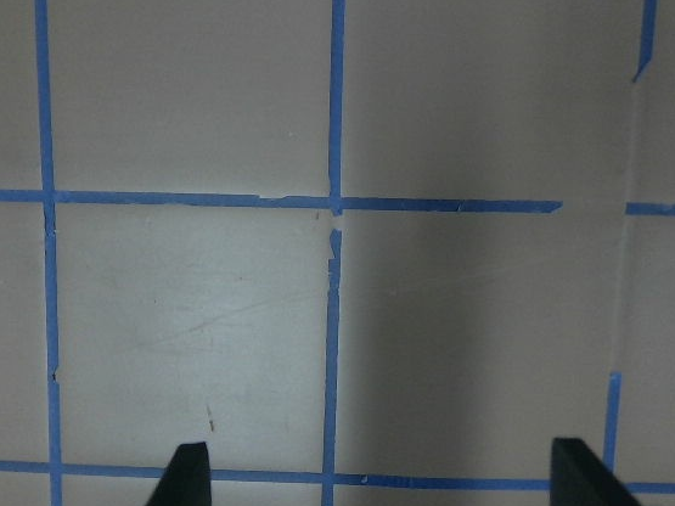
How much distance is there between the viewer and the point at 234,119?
0.460 m

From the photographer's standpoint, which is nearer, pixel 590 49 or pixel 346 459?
pixel 590 49

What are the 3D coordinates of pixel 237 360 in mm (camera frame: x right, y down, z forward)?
(-86, 92, 484)

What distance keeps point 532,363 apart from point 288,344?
8.15 inches

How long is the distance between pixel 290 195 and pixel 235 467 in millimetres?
244

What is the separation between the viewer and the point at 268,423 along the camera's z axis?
19.31 inches

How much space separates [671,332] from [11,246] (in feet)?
1.844

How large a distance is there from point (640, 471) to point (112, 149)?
52.7 cm

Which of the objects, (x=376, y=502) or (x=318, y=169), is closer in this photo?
(x=318, y=169)

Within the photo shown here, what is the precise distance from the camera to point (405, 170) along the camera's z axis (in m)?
0.463

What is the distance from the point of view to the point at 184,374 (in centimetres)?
48.7

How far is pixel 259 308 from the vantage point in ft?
1.570

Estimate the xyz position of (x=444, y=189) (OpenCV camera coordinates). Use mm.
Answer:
(88, -53, 464)

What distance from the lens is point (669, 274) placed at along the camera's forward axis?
47.0cm

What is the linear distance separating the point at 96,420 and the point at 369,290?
0.265 meters

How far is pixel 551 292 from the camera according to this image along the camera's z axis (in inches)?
18.62

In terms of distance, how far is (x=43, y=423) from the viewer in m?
0.494

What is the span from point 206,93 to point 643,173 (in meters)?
0.362

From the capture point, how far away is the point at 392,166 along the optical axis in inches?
18.21

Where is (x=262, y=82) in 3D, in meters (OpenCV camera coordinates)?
(-0.061, -0.139, 0.456)
